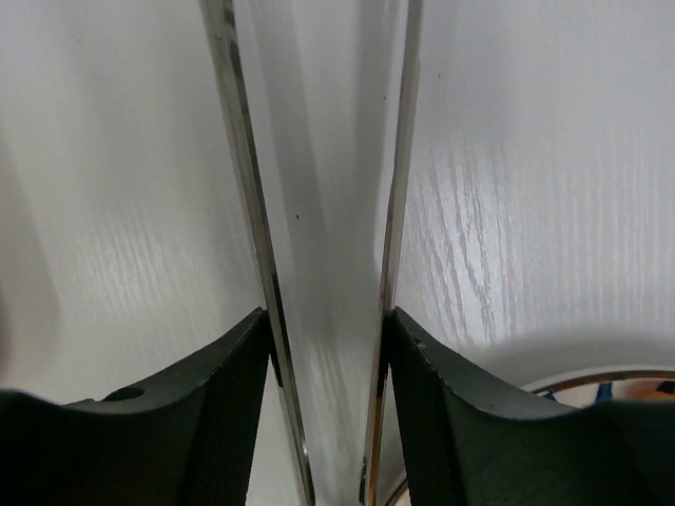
How far does pixel 654,36 lie from the point of view of this shot, in metres?
0.132 meters.
For this photo, is pixel 474,477 or pixel 399,253 closer to the camera?
Pixel 474,477.
How far away from the viewer does pixel 98,22 sit, in metres?
0.132 meters.
What distance separates pixel 98,22 from pixel 399,253, in metres?
0.125 meters.
What is the true 3D distance from pixel 357,96 to pixel 654,36, in metres?
0.097 meters.
Pixel 357,96 — depth, in metres?
0.137 meters.
What is the depth value of pixel 140,191, in metres?
0.145 meters.
What's the distance to pixel 550,130 from the camera position, in metres?
0.139 meters.
